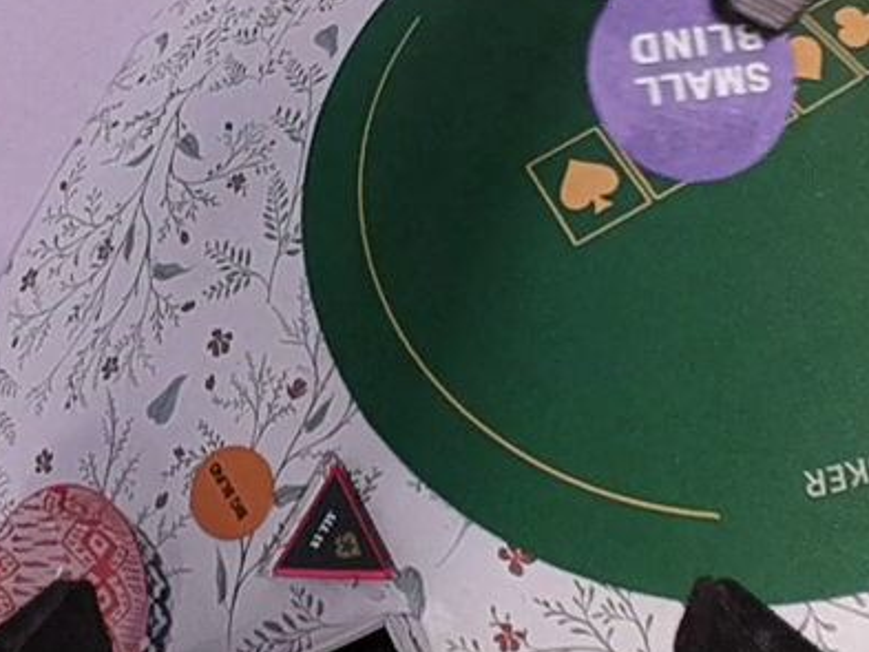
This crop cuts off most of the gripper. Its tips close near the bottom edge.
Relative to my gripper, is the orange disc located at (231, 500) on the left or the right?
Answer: Left
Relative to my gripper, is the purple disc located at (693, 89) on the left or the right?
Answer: Right
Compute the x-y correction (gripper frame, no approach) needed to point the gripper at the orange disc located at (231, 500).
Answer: Left 80 mm, down 179 mm
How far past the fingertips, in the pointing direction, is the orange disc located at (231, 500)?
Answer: ~203 mm
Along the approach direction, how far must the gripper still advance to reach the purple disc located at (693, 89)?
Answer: ~85 mm
